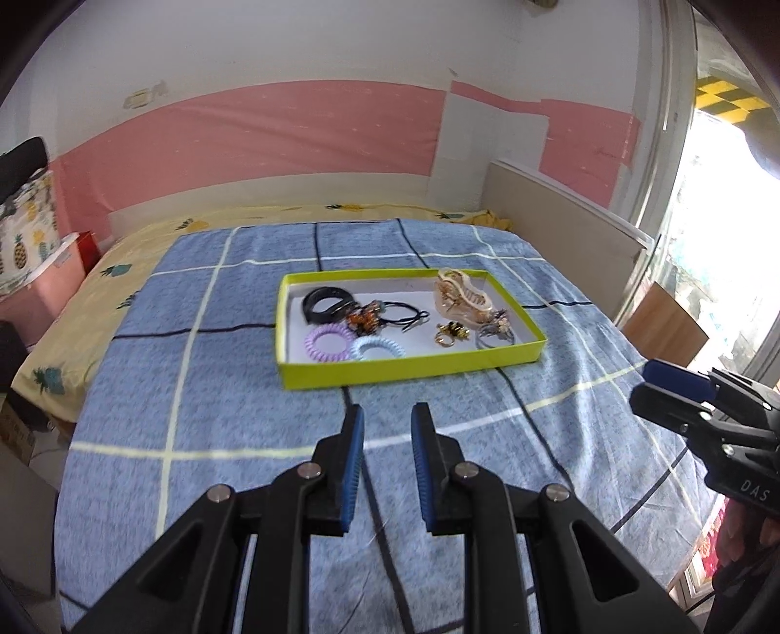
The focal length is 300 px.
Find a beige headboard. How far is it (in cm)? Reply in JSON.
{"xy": [594, 247], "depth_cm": 79.6}
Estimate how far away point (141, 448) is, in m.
0.178
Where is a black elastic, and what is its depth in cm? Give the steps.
Position in the image: (334, 313)
Endpoints: (302, 308), (354, 301)
Apparent span = √((354 - 302)² + (308 - 301)²) = 52 px
Physical span ≈ 5.9 cm
Depth = focal length · physical span / apparent span = 300 · 5.9 / 52 = 34.0 cm
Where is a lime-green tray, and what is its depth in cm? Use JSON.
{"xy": [310, 375], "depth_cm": 24.4}
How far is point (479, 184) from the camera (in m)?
1.390
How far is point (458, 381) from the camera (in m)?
0.285
